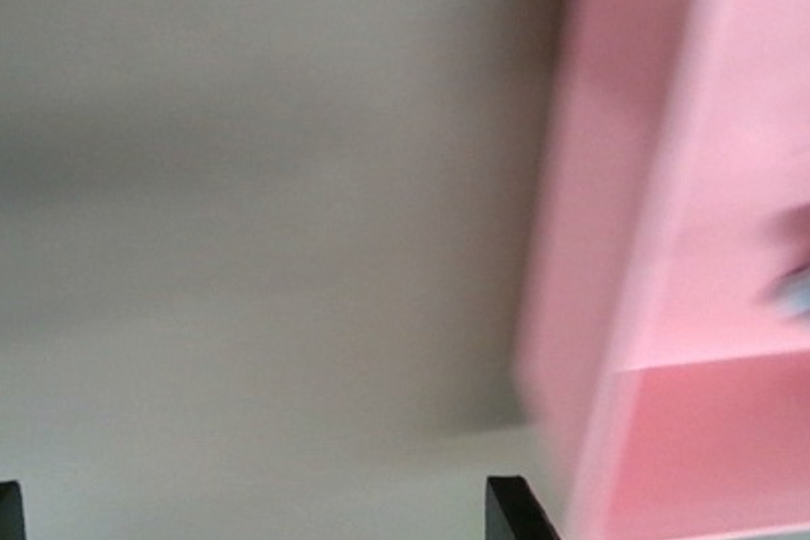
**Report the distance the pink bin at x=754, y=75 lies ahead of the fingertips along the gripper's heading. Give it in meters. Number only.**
0.180

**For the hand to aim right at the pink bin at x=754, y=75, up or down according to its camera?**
up

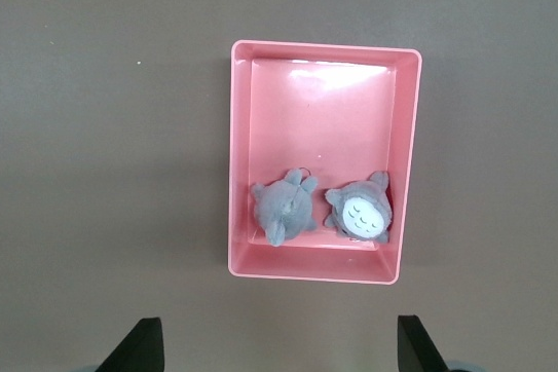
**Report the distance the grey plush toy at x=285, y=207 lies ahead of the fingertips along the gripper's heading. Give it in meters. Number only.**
0.407

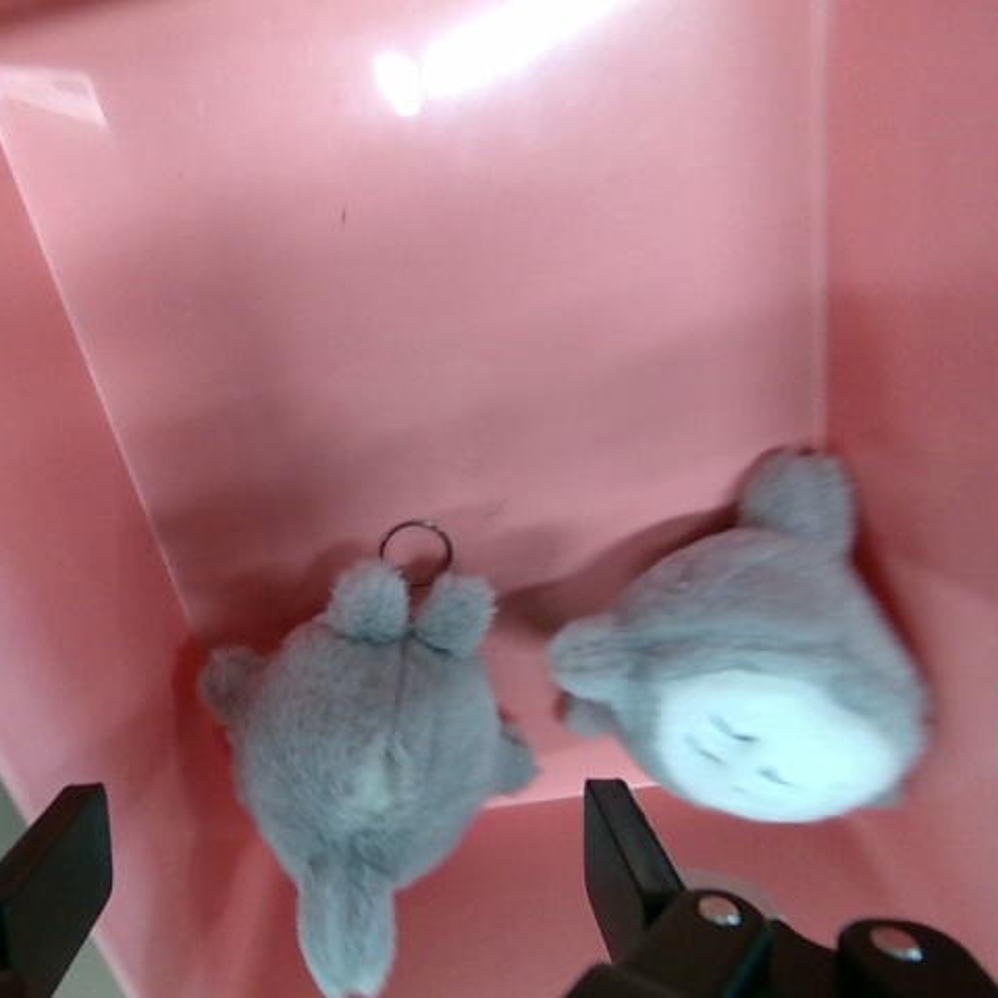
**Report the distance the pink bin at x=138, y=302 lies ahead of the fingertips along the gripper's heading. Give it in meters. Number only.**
0.085

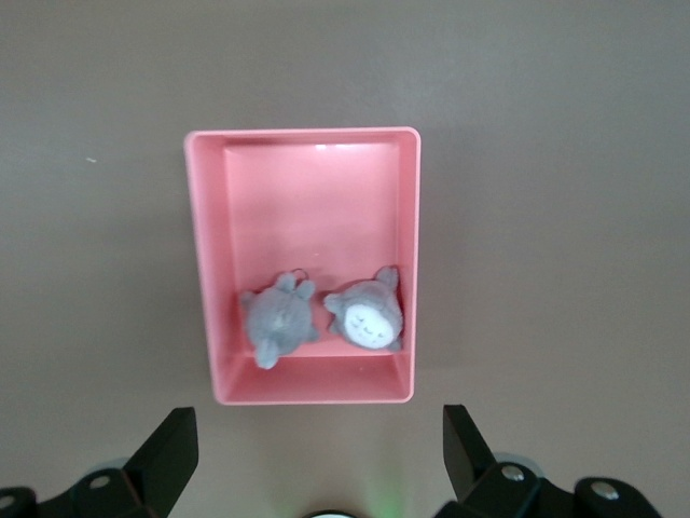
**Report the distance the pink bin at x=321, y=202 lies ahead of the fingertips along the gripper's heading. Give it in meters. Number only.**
0.387

